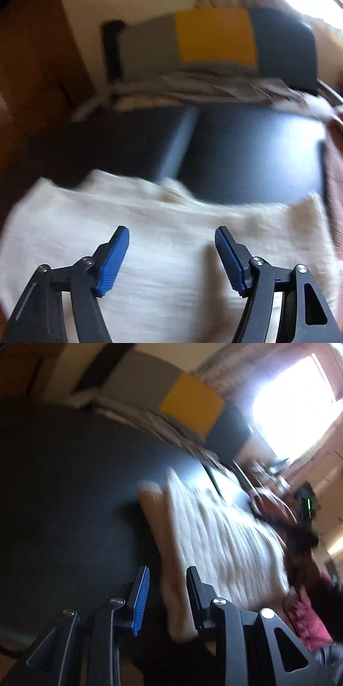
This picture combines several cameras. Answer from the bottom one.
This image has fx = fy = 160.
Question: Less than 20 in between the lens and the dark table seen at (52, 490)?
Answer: yes

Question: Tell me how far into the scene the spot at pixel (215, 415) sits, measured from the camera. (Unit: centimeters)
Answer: 95.0 cm

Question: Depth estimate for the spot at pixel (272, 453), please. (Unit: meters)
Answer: 1.487 m

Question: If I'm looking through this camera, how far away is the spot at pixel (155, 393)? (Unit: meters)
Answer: 0.798 m

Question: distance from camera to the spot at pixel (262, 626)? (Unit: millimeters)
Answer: 53 mm

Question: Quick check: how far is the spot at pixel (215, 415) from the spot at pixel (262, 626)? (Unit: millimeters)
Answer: 1194 mm

